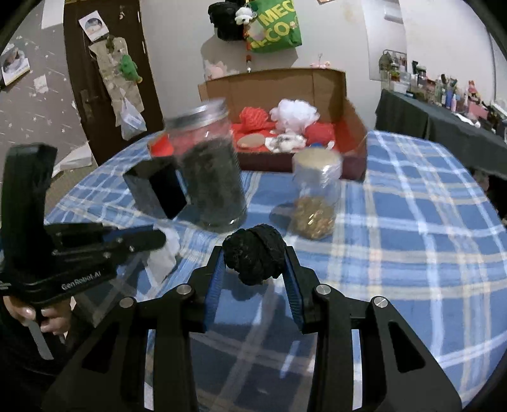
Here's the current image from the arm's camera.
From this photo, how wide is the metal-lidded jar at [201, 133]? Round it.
2 in
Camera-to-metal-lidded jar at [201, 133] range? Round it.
5 in
